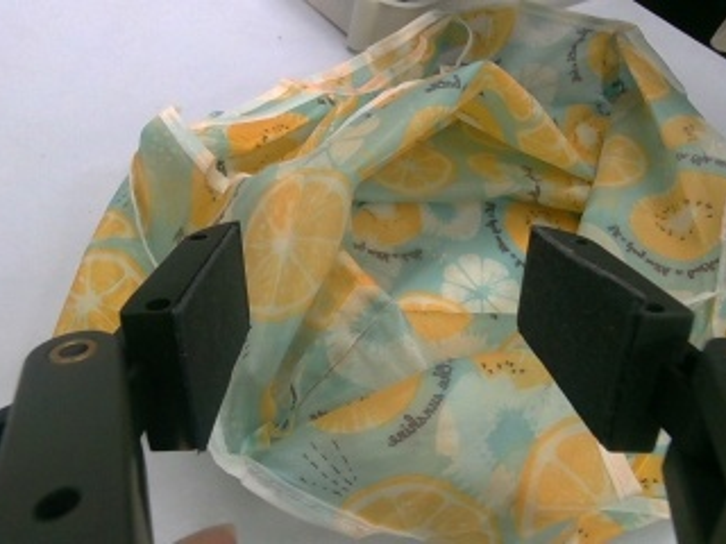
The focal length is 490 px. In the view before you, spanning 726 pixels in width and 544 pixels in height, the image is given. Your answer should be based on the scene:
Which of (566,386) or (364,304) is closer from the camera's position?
(566,386)

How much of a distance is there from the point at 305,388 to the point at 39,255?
13.1 cm

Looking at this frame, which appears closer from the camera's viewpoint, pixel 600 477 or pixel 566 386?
pixel 566 386

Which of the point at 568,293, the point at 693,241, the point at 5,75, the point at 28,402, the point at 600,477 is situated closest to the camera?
the point at 28,402

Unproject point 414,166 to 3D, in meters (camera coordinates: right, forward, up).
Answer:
(0.026, 0.252, 0.054)

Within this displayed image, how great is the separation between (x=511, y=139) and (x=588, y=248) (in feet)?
0.521

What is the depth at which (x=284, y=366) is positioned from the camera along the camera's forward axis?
15.2 centimetres

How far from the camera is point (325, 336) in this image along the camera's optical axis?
0.159 m

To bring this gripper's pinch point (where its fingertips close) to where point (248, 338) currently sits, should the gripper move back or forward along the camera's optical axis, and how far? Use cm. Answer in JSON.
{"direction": "forward", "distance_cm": 3.7}

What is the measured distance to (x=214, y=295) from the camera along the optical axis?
8.9 centimetres

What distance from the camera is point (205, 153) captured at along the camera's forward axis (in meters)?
0.185

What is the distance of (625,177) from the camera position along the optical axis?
0.834 ft

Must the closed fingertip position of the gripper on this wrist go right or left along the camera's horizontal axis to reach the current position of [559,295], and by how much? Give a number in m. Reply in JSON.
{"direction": "right", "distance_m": 0.037}

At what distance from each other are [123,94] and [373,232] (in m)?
0.155

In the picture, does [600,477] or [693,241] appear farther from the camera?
[693,241]

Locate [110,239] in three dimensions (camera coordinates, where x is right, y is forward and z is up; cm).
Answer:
(-9.7, 18.5, 1.3)

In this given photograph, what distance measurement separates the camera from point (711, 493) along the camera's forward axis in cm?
6.5

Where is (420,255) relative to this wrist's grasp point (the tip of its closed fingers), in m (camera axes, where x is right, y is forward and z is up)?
(0.026, 0.135, 0.004)

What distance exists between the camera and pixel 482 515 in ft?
0.464

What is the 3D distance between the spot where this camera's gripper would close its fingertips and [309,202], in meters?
0.053

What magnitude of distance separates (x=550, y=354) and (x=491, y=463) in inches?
2.08

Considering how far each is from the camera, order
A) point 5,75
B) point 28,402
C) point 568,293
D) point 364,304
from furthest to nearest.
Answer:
point 5,75 → point 364,304 → point 568,293 → point 28,402

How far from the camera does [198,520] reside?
0.529 feet

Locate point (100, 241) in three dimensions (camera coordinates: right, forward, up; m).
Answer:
(-0.100, 0.184, 0.012)

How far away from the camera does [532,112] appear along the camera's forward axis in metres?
0.219

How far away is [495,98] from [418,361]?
0.414 feet

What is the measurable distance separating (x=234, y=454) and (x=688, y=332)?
0.116 m
